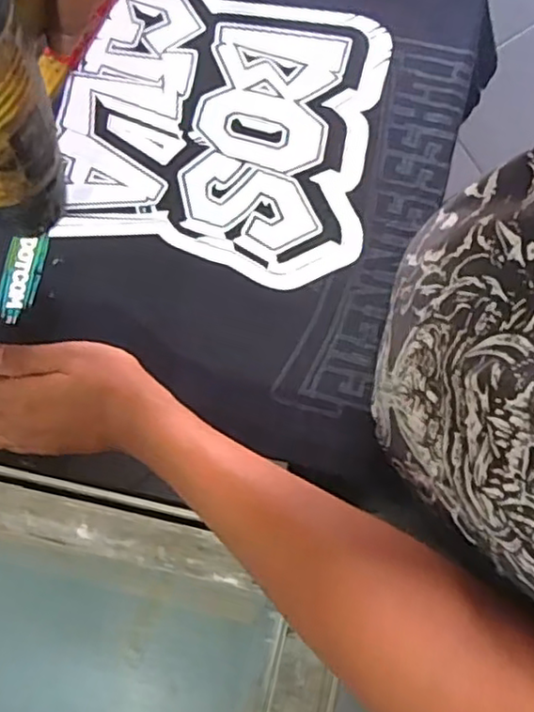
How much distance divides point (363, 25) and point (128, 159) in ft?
0.69

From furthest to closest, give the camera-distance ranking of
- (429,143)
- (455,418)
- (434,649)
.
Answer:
(429,143) > (455,418) > (434,649)

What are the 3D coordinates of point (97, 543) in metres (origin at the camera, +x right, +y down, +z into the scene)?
(-0.111, 0.119, 0.439)

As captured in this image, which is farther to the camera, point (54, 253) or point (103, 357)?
point (54, 253)

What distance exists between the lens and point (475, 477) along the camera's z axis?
1.015 feet

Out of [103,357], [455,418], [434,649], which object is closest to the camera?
[434,649]

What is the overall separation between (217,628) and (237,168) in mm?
327

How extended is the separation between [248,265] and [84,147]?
0.521ft

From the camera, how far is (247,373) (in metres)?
0.48

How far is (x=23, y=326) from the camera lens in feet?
1.58

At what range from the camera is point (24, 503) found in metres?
0.44

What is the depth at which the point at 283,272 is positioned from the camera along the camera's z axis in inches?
18.77

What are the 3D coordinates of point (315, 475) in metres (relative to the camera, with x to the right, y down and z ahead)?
(0.033, 0.080, 0.465)

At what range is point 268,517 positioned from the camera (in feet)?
1.20

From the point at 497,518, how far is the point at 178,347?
266 millimetres

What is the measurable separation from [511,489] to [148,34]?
42.3 cm

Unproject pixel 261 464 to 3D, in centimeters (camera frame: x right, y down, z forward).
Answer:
(-0.4, 6.3, 40.6)

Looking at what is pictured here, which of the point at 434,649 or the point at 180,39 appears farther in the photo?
the point at 180,39

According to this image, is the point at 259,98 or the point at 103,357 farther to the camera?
the point at 259,98

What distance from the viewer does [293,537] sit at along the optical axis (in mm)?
352

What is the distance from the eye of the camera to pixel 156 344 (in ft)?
1.59

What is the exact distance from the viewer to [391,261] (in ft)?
1.55

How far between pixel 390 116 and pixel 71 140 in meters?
0.25
